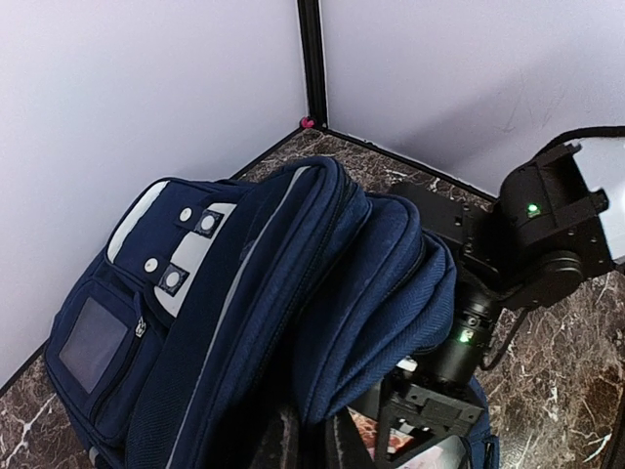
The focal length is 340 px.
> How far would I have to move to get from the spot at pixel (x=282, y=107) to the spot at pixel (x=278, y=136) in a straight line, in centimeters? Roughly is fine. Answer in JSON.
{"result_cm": 6}
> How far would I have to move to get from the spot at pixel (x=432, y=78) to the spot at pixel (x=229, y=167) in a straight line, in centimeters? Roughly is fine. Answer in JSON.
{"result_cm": 40}
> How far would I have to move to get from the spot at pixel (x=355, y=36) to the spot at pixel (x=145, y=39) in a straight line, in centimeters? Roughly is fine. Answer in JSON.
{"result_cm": 38}
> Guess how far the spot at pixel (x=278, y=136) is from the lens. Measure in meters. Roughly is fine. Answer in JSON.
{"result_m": 0.68}
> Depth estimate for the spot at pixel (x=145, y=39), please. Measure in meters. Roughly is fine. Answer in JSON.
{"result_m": 0.36}
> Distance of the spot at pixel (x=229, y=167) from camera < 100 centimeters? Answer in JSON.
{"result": true}
